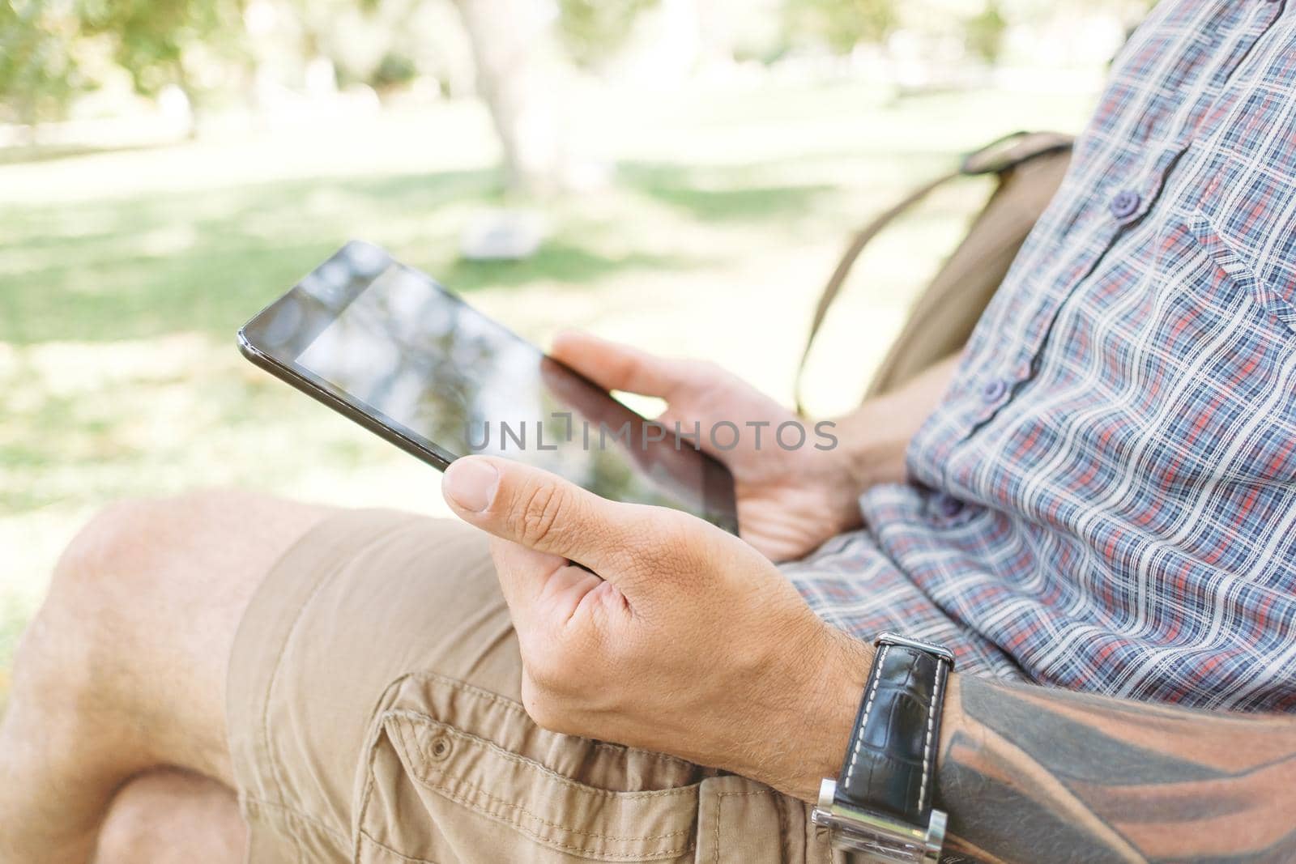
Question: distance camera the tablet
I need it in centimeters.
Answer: 41.5 cm.

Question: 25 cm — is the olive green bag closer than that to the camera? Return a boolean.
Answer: False

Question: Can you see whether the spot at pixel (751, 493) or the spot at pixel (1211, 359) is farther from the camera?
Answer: The spot at pixel (751, 493).

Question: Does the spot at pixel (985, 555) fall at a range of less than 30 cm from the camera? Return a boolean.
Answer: False

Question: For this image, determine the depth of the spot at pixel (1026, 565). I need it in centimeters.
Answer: 37.5 cm.

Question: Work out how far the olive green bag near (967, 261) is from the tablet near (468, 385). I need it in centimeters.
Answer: 25.0 cm.

